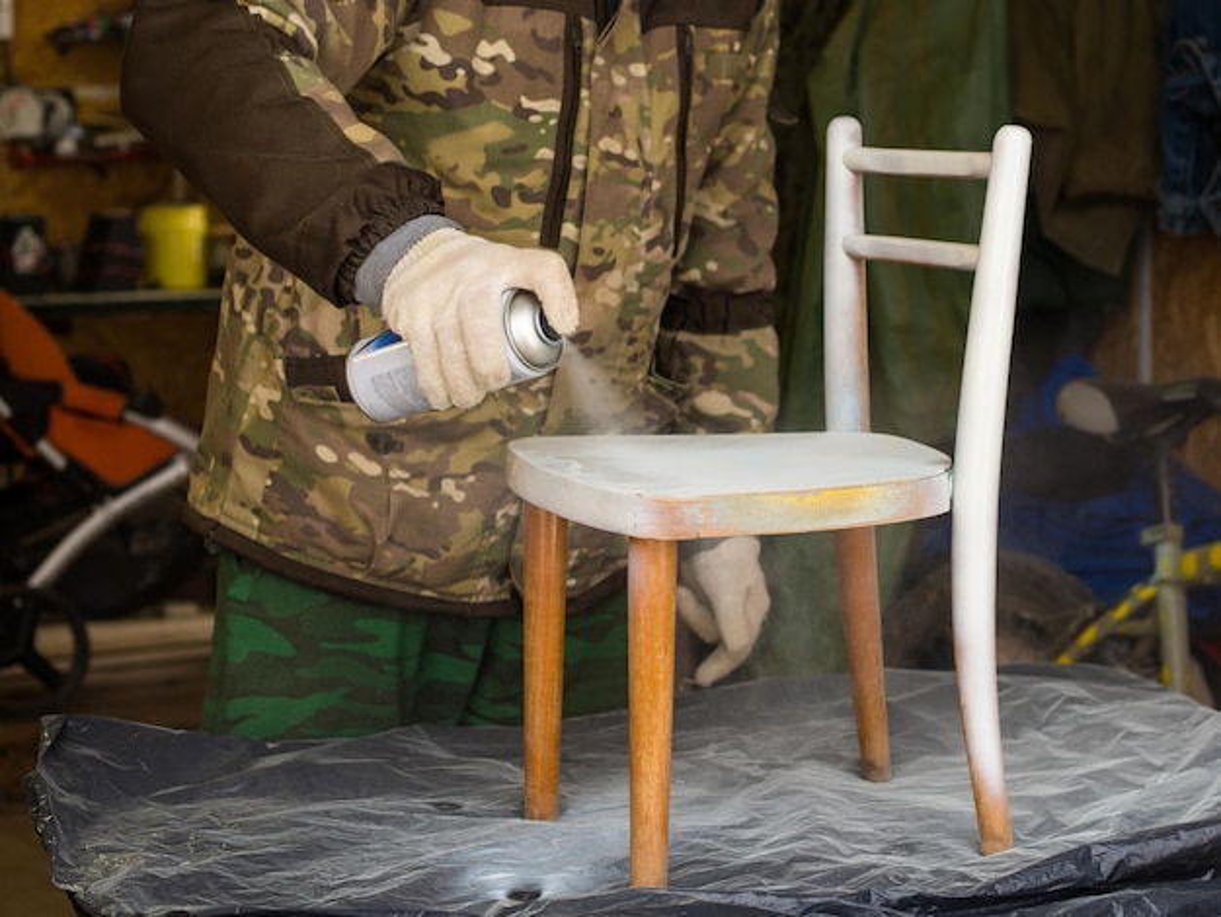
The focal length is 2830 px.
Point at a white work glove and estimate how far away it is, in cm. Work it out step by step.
Pixel: (469, 309)
Edge pixels: (410, 350), (554, 252)
Size in pixels = √((554 − 410)² + (350 − 252)²) = 174 px
True size ≈ 14.2 cm
Distance from the camera = focal length × true size ÷ size in pixels = 2830 × 14.2 ÷ 174 = 231.0 cm
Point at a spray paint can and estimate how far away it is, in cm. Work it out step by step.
Pixel: (398, 367)
Edge pixels: (348, 387), (554, 330)
Size in pixels = √((554 − 348)² + (387 − 330)²) = 214 px
True size ≈ 17.9 cm
Distance from the camera = focal length × true size ÷ size in pixels = 2830 × 17.9 ÷ 214 = 236.7 cm
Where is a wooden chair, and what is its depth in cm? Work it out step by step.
Pixel: (796, 504)
Edge pixels: (556, 814), (1024, 129)
Size in pixels = √((1024 − 556)² + (814 − 129)²) = 830 px
True size ≈ 72.8 cm
Distance from the camera = focal length × true size ÷ size in pixels = 2830 × 72.8 ÷ 830 = 248.2 cm
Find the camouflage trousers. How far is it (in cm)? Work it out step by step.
Pixel: (383, 662)
Edge pixels: (211, 658), (625, 670)
Size in pixels = √((625 − 211)² + (670 − 658)²) = 414 px
True size ≈ 42.1 cm
Distance from the camera = focal length × true size ÷ size in pixels = 2830 × 42.1 ÷ 414 = 287.8 cm
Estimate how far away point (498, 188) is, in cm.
272.4
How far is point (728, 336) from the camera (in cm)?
307.6
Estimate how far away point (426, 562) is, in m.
2.829
